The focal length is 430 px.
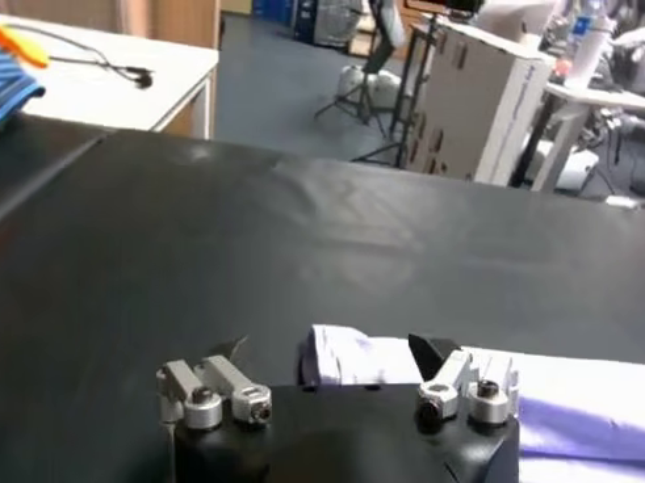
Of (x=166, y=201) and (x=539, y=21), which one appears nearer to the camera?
(x=166, y=201)

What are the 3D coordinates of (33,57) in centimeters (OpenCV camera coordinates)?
(-37.6, -23.9, 55.0)

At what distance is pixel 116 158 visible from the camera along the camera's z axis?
1.558 feet

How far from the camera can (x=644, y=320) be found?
1.254 feet

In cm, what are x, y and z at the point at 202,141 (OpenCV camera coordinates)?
(-15.3, -12.8, 55.0)

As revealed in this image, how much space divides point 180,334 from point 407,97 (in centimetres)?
341.6

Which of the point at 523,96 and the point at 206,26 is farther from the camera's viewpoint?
the point at 206,26

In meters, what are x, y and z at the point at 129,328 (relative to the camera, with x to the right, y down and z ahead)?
(-0.128, 0.058, 0.281)

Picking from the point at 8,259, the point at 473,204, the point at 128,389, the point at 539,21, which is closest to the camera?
the point at 128,389

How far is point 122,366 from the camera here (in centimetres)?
25.7

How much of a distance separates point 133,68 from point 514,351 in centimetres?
76.4

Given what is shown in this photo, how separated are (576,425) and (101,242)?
358 mm

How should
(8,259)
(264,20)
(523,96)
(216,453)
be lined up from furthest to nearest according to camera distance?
1. (264,20)
2. (523,96)
3. (8,259)
4. (216,453)

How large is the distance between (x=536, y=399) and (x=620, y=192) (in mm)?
3243

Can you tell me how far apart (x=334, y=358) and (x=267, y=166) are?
311 millimetres

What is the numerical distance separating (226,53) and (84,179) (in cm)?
466.1

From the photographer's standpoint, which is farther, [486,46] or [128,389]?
[486,46]

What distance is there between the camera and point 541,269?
425 mm

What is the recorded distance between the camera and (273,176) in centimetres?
49.7

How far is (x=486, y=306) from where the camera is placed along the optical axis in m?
0.363

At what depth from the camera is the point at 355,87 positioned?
3634mm

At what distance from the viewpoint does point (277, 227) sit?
0.411m

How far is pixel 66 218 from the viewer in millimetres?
369
